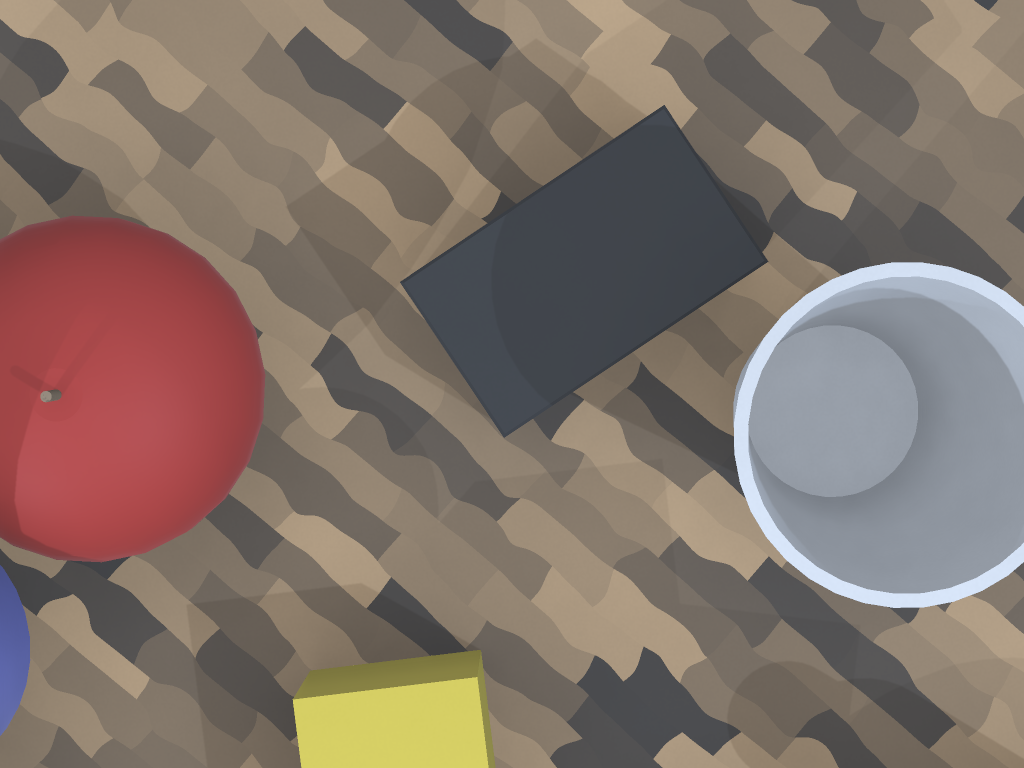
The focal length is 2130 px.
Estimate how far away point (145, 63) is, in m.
0.556
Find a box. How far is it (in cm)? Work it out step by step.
Position in the image: (584, 271)
Endpoints: (452, 359), (716, 183)
Size in pixels = sqrt((716 - 452)^2 + (359 - 183)^2) = 317 px
Actual size ≈ 7.6 cm
Distance = focal length * actual size / size in pixels = 2130 * 7.6 / 317 = 51.1 cm
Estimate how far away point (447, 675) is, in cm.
52.6
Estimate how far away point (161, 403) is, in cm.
48.6
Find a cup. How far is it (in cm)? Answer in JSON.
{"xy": [890, 434], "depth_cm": 55.4}
